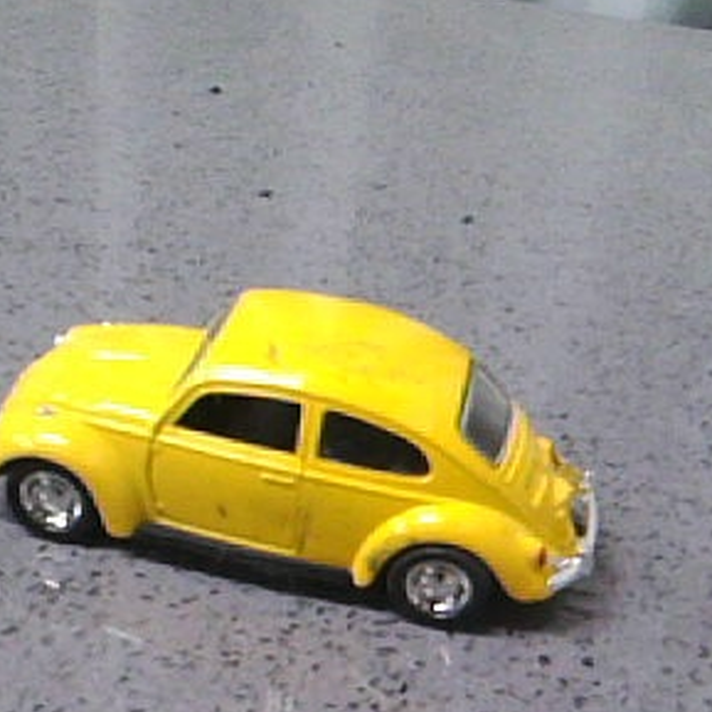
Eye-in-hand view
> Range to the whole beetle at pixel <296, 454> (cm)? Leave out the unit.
19.9
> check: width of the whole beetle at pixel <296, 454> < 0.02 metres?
no
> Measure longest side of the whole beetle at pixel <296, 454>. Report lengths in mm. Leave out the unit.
107
